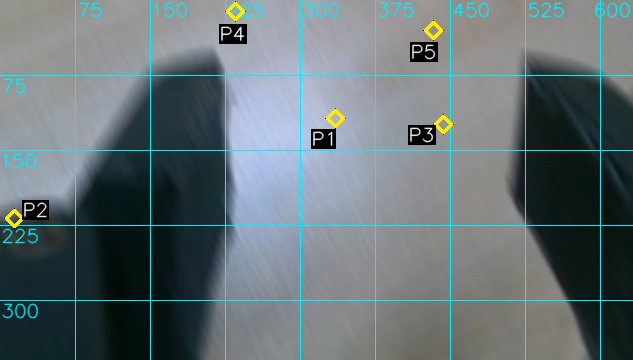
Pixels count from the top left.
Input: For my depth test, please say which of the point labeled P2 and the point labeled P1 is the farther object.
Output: point labeled P1
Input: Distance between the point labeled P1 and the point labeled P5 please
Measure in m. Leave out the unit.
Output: 0.033
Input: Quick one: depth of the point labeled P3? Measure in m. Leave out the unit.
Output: 0.144
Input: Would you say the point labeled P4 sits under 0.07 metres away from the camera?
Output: no
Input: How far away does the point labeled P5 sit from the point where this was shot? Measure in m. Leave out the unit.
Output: 0.153
